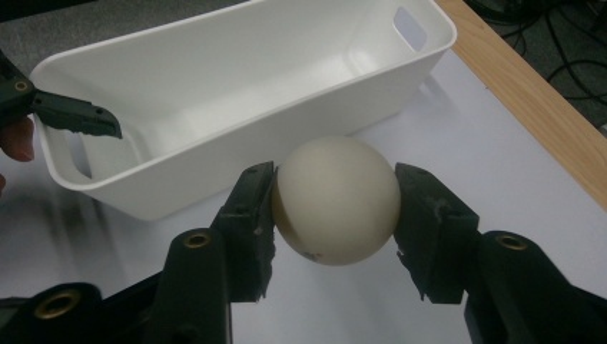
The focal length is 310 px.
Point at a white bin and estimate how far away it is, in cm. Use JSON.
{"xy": [215, 92], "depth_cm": 28.5}
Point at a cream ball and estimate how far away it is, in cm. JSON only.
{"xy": [334, 199], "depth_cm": 8.4}
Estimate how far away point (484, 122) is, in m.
0.31
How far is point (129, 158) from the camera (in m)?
0.25
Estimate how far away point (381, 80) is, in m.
0.22
